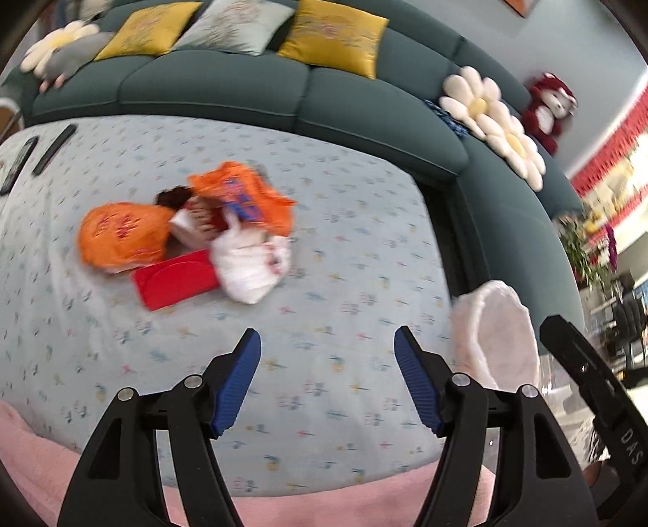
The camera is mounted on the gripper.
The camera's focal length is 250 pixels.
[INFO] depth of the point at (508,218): 70.3 centimetres
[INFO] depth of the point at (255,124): 73.9 centimetres
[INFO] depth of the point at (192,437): 5.0 centimetres
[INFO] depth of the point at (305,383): 24.7 centimetres
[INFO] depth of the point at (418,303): 34.6 centimetres
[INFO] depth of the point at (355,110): 74.6 centimetres
